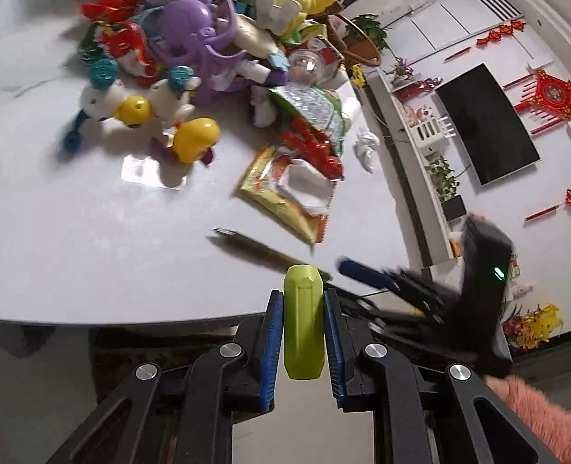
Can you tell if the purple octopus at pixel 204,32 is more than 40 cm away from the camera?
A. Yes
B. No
B
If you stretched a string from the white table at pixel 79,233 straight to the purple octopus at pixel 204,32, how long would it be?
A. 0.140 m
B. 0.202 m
B
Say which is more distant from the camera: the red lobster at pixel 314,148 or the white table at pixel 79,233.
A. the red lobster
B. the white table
A
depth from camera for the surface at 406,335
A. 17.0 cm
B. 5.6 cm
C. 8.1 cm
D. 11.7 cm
A
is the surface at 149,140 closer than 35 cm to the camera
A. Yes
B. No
A
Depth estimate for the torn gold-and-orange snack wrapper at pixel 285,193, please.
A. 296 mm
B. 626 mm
A
